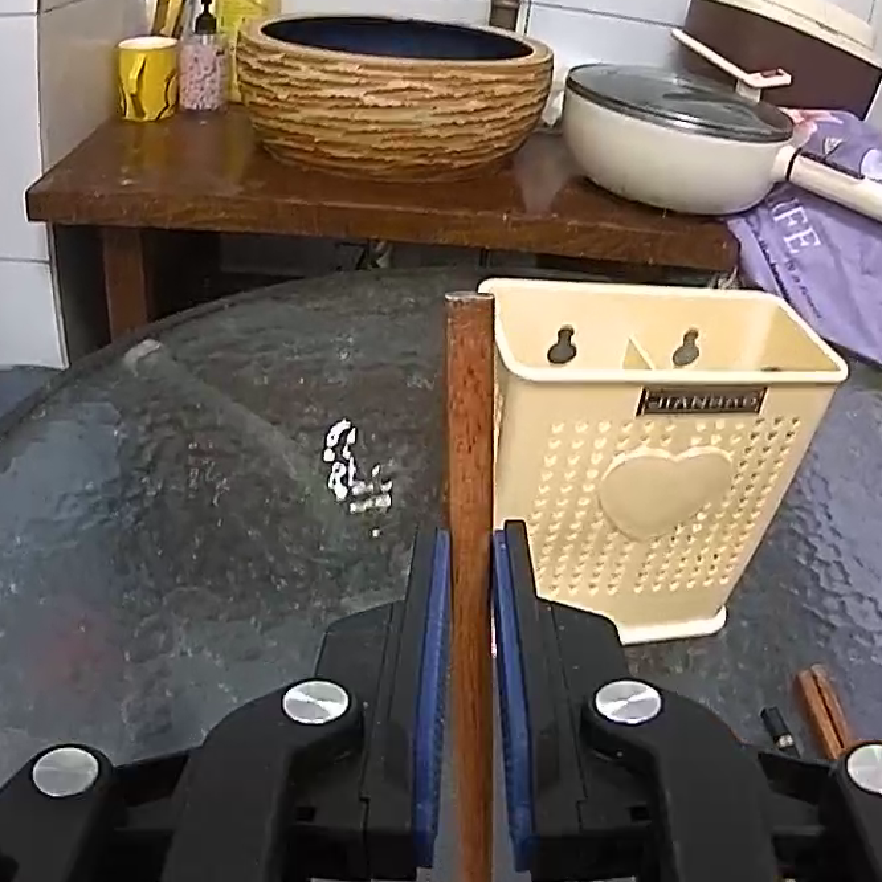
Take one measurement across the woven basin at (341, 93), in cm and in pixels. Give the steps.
True size: about 34.5 cm
Edge pixels: (239, 88), (542, 107)
Size in the image = sqrt((542 - 239)^2 + (107 - 88)^2) = 304 px
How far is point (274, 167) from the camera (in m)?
0.90
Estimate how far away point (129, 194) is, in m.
0.80
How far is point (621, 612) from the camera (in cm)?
35.9
